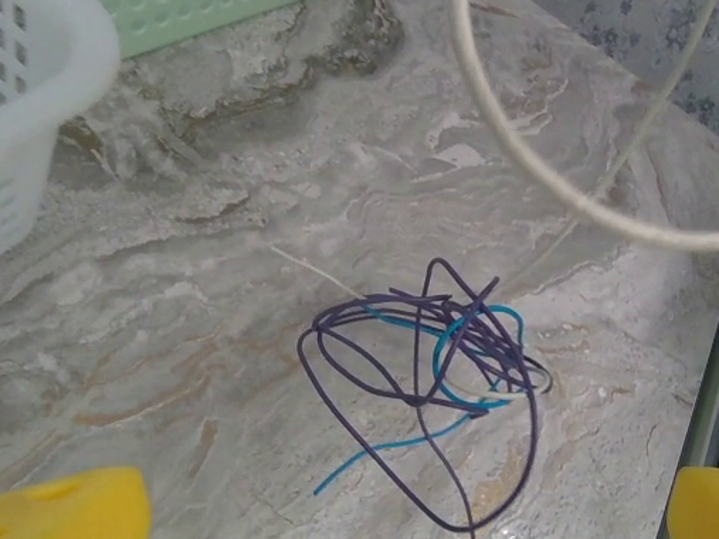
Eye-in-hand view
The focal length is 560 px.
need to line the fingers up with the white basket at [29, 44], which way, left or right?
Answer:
left
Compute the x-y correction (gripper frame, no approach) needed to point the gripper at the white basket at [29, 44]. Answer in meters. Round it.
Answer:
left 0.13, then up 0.07
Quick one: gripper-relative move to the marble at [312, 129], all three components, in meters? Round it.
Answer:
left 0.06, then up 0.01, then forward 0.27
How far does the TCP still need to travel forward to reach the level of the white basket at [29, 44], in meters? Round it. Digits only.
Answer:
0.14
